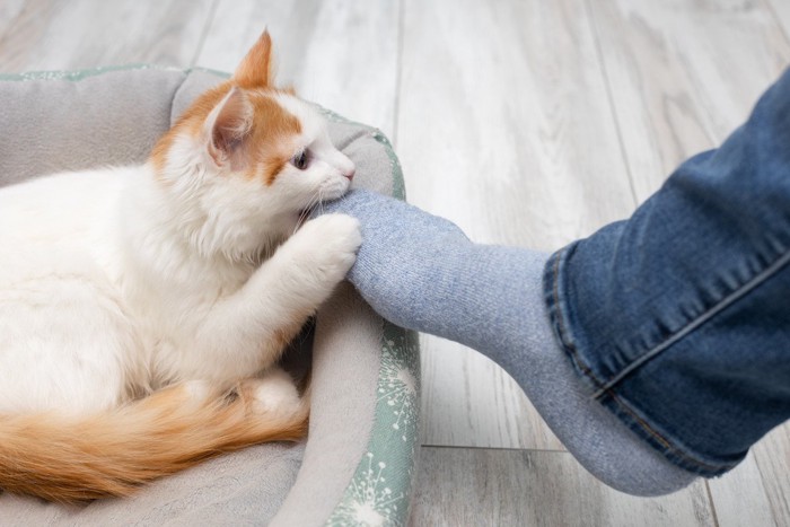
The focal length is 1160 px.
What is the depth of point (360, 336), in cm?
70.0
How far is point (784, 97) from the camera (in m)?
0.53
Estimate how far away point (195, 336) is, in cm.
71.3
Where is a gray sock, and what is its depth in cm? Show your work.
Location: (494, 326)
Edges: (349, 194), (677, 489)
Size in the image = √((677 - 349)² + (489 - 194)²) = 441 px
Actual size ≈ 24.0 cm
Depth = focal length × actual size / size in the image = 1160 × 24.0 / 441 = 63.1 cm
